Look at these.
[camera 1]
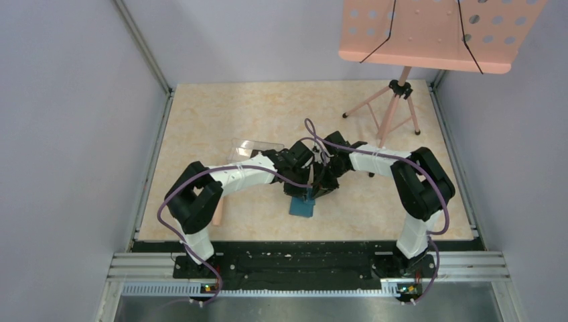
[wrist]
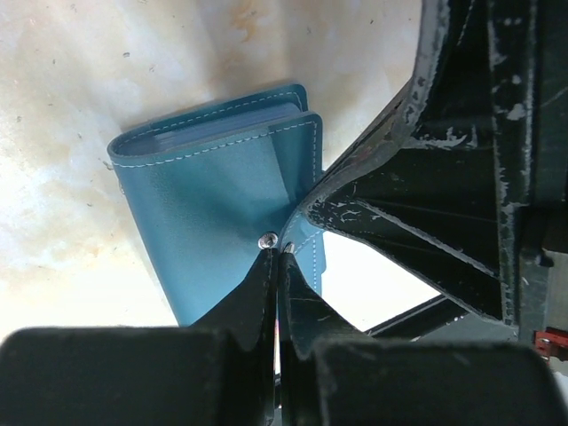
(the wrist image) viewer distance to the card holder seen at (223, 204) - 12.6 cm
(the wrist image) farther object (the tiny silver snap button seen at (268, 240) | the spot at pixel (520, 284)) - the tiny silver snap button seen at (268, 240)
